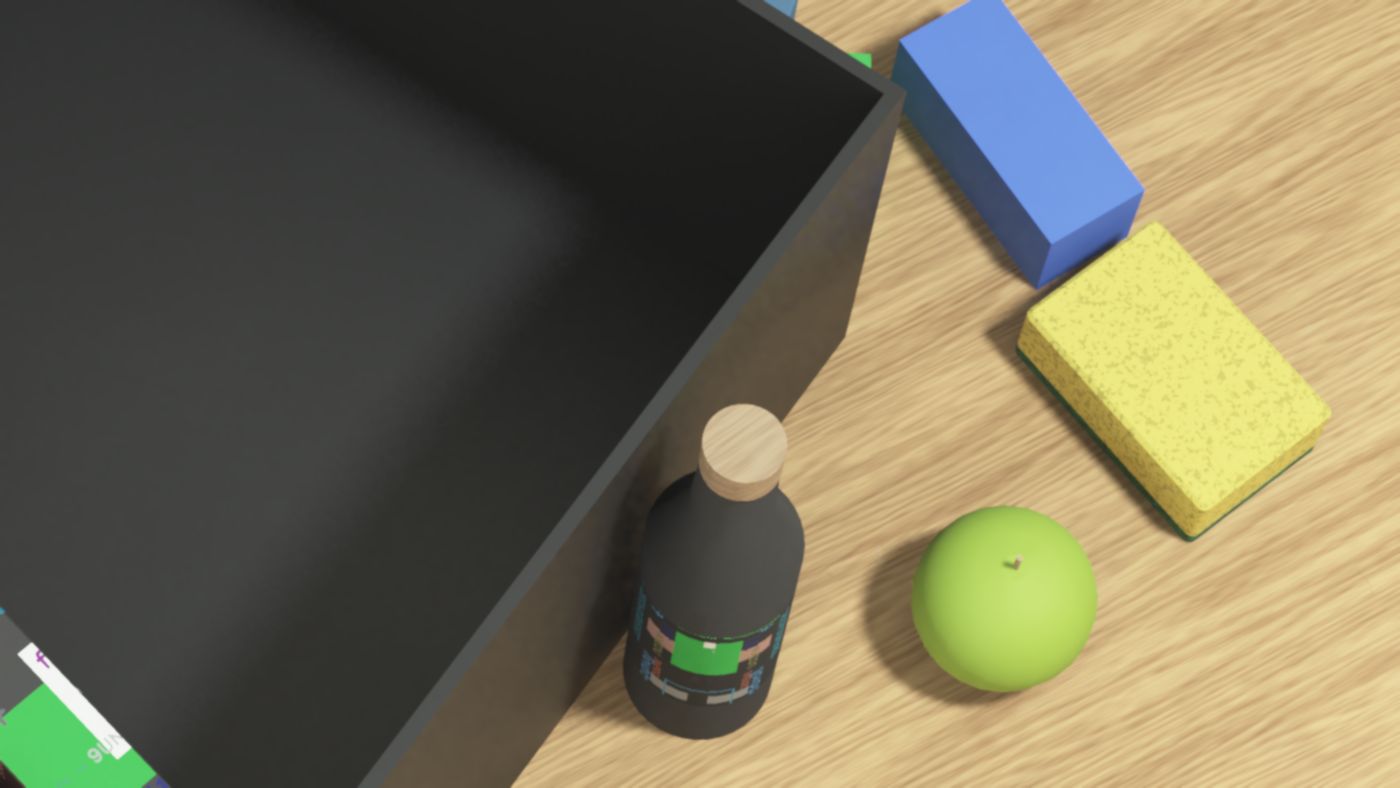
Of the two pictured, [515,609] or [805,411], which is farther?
[805,411]

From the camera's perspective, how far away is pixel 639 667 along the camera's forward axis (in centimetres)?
170.9

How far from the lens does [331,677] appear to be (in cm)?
174.0

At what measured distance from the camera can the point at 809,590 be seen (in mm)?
1773

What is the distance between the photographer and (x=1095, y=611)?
5.684 feet

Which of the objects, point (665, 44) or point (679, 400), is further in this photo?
point (665, 44)

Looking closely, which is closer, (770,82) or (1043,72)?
(770,82)

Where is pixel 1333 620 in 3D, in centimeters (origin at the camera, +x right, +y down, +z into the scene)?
(25.7, 9.2, 178.4)

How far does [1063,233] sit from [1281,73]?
152 millimetres

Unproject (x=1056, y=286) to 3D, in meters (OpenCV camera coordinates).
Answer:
(0.149, -0.045, 1.835)

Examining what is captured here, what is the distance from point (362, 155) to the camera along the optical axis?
1833 mm

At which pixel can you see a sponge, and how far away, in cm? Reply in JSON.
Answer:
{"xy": [1171, 380], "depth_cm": 178.0}

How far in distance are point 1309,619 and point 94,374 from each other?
502mm

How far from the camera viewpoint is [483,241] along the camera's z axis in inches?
71.71

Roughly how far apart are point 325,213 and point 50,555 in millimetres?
187

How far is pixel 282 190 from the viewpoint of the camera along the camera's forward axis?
182.4 centimetres

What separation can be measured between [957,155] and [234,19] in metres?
0.310

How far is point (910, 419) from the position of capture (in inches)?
71.12

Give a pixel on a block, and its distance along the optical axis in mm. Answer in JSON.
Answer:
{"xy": [1015, 139], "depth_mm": 1811}
